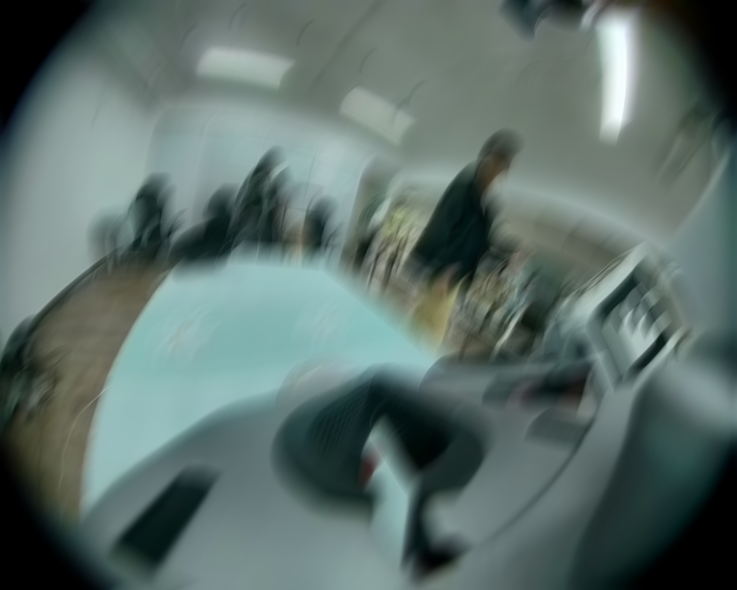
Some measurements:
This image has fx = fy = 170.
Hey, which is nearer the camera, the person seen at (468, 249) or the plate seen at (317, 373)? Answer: the plate
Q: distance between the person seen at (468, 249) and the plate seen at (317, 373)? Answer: 3.0 feet
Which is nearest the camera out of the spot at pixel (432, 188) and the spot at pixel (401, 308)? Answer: the spot at pixel (401, 308)
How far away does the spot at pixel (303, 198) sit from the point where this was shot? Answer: 7.3 feet
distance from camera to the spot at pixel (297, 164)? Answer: 8.2 feet
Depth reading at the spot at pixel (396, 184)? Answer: 12.1 feet
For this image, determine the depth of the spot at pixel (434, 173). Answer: 9.7 feet
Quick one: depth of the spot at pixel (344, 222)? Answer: 11.5 feet
